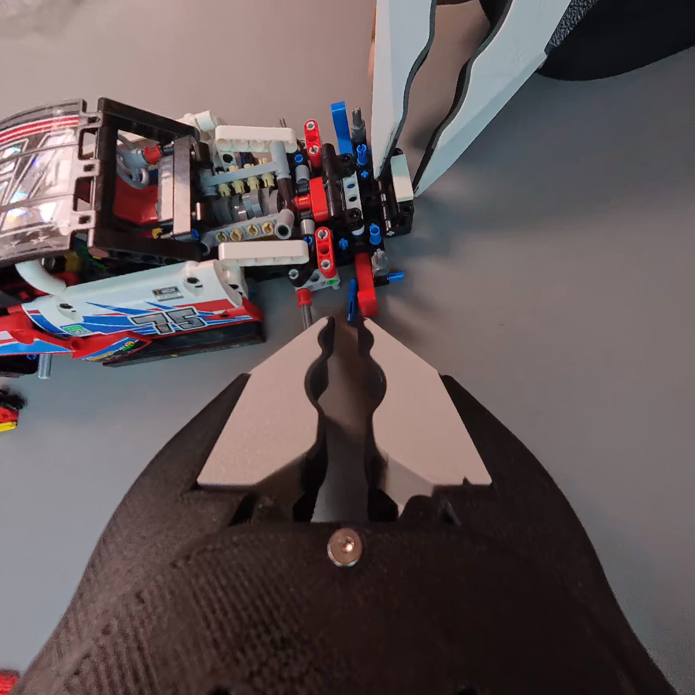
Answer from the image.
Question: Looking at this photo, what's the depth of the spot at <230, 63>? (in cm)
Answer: 21.1 centimetres

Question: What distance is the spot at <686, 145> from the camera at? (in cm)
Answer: 14.7 centimetres

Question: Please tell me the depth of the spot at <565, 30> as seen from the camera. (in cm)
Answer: 10.4 centimetres

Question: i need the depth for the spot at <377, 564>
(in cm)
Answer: 4.8 centimetres

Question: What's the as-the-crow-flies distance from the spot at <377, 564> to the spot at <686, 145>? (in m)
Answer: 0.237 metres

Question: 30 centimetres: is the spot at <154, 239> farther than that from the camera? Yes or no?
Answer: no

